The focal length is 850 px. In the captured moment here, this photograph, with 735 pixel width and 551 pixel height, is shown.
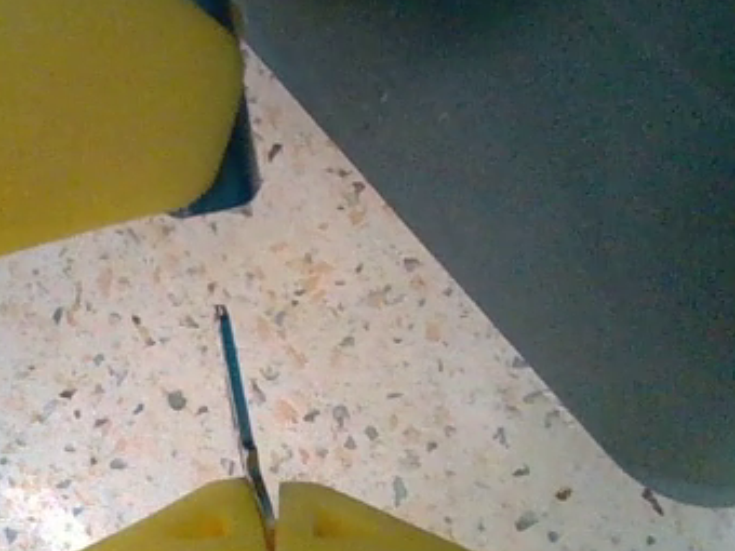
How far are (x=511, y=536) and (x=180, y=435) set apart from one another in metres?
0.058

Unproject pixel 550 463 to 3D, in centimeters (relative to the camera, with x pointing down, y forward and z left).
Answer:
(2.8, 13.4, -2.7)

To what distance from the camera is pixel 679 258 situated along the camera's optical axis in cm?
6.3

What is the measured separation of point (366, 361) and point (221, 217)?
0.038m

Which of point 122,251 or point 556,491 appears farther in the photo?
point 122,251

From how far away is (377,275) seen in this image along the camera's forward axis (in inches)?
5.73

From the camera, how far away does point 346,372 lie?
0.144m

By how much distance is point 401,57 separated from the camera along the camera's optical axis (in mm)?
82

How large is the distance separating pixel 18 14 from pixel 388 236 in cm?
9.9

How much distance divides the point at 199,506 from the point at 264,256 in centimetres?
7.2

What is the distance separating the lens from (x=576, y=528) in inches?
5.19

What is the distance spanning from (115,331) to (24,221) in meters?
0.099

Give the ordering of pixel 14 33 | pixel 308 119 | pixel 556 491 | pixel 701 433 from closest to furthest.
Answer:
1. pixel 14 33
2. pixel 701 433
3. pixel 556 491
4. pixel 308 119

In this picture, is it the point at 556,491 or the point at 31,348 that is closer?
the point at 556,491

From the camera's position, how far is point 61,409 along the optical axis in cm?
15.6

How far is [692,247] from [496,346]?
7.9 cm

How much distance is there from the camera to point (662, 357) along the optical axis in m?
0.078

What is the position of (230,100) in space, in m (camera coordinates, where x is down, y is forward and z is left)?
(-0.015, 0.072, 0.012)

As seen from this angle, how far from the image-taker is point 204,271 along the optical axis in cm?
15.4

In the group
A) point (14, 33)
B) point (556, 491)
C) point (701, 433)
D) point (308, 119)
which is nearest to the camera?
point (14, 33)

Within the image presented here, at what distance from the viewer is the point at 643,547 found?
12.9cm

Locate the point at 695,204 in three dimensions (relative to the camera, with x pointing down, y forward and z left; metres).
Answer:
(-0.005, 0.057, -0.021)
